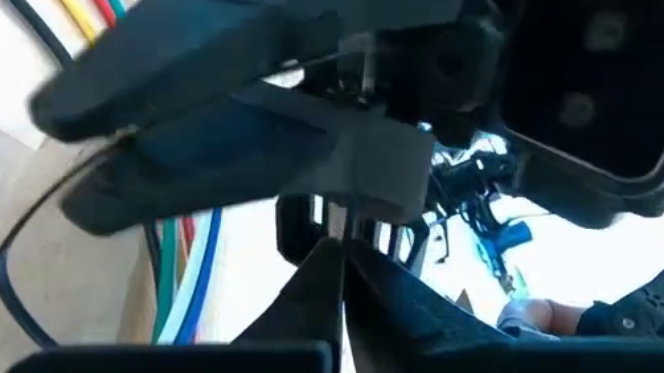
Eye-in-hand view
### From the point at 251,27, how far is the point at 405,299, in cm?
5 cm

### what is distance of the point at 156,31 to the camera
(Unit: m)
0.06 m

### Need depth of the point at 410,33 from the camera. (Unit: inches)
4 in

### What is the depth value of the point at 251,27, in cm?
7 cm

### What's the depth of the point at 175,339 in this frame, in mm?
145 mm

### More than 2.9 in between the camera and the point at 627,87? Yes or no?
yes

